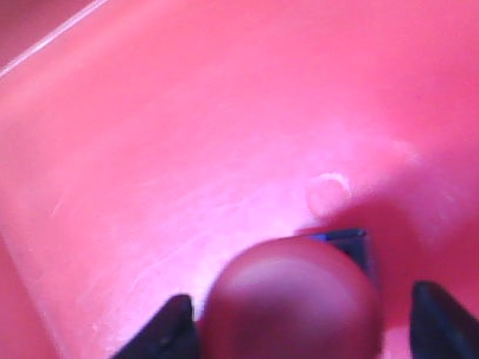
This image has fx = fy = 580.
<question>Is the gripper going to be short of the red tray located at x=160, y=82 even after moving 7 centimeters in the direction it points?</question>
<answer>yes</answer>
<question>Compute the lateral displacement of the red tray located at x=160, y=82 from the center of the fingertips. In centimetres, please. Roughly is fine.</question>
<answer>For the red tray located at x=160, y=82: 5 centimeters to the left.</answer>
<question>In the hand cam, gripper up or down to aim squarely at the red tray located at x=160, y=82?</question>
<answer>Up, toward the red tray located at x=160, y=82.</answer>
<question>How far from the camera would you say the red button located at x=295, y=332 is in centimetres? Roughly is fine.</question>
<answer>The depth is 12 centimeters.</answer>
